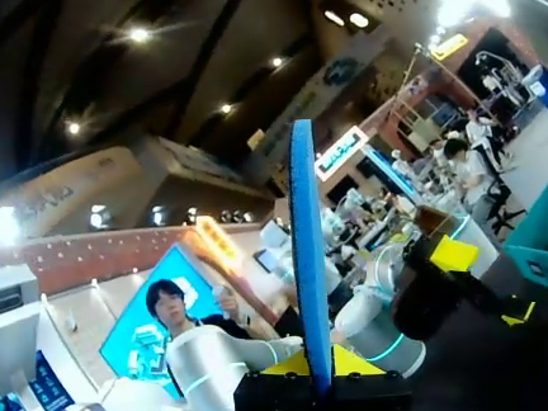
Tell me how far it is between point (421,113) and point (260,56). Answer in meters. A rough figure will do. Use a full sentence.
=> A string stretched from point (421,113) to point (260,56) would measure 4.1 meters.
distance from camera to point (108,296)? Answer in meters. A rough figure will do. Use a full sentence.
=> Point (108,296) has a depth from the camera of 2.7 meters.
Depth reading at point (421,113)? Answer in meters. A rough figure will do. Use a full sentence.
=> Relative to the camera, point (421,113) sits at a depth of 5.7 meters.
